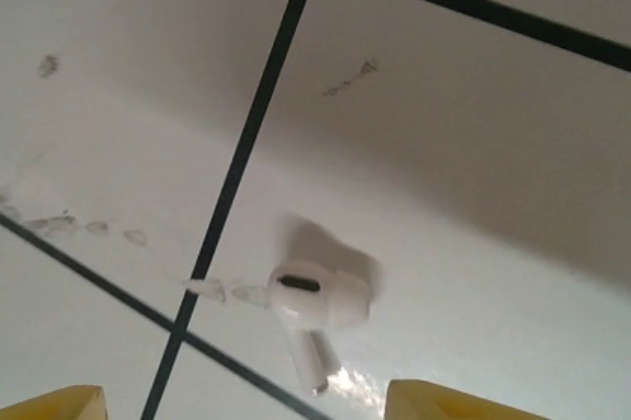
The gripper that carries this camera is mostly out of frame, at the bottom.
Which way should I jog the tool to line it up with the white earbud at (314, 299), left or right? right
